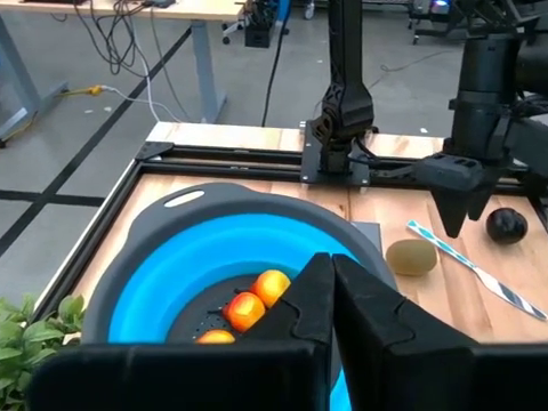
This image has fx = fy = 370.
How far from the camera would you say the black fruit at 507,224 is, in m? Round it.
approx. 0.54m
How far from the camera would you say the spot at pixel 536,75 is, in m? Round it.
approx. 0.30m
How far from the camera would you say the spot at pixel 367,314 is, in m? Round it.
approx. 0.07m
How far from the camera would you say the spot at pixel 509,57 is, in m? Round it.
approx. 0.32m
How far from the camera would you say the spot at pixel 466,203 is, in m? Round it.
approx. 0.37m
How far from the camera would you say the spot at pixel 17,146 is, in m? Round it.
approx. 2.31m
